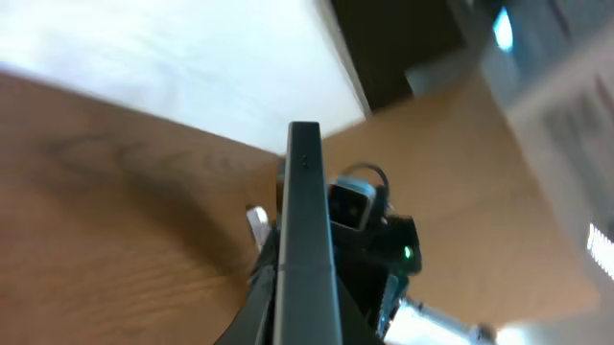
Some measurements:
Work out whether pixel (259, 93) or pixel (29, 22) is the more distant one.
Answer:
Pixel (259, 93)
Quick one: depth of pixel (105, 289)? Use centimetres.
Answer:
Around 38.3 cm
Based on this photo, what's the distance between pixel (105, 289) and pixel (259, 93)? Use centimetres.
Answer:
Around 44.6 cm
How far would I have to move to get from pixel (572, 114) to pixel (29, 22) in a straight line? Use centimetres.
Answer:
Around 397.2 cm
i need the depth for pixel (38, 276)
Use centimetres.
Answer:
Around 32.5 cm
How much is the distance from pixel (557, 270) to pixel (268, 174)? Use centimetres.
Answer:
Around 93.7 cm
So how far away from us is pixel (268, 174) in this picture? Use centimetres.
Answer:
Around 105.4 cm
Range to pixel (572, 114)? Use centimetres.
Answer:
Around 303.0 cm
